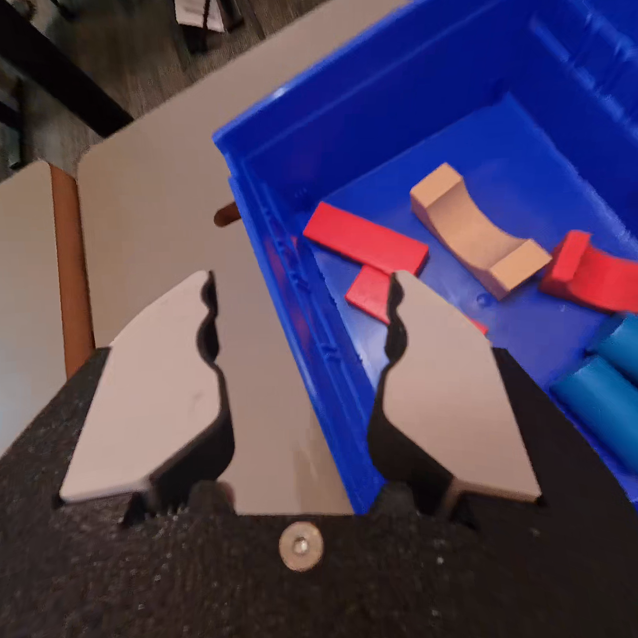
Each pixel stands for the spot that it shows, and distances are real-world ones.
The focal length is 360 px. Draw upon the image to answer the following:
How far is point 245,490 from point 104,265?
0.849 ft

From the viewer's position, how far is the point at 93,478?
6.1cm

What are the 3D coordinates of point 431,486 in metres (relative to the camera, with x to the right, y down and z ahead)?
(0.020, 0.030, 0.067)

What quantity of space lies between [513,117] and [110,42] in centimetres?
210.3

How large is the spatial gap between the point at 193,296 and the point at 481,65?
0.250 m

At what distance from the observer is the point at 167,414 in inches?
2.83

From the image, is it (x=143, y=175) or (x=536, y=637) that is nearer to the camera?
(x=536, y=637)

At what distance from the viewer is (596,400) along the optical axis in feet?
0.639

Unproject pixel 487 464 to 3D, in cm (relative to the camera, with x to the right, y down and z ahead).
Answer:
(3.0, 2.6, 6.6)

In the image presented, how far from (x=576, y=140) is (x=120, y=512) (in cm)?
29.5

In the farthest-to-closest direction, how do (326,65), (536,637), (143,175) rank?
(143,175)
(326,65)
(536,637)

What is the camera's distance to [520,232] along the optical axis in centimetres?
24.5

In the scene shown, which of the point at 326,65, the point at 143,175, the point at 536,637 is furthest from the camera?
the point at 143,175

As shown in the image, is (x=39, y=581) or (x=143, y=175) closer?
(x=39, y=581)

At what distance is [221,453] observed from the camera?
74 millimetres

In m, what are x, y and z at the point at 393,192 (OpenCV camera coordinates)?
(0.057, -0.099, 0.276)

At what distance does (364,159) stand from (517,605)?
0.273m

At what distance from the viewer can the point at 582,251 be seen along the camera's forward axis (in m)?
0.206

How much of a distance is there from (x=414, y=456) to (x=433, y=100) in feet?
0.843

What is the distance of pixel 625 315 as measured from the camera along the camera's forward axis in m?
0.199

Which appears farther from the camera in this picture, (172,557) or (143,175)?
(143,175)

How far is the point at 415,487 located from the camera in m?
0.071

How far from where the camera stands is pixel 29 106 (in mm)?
1688
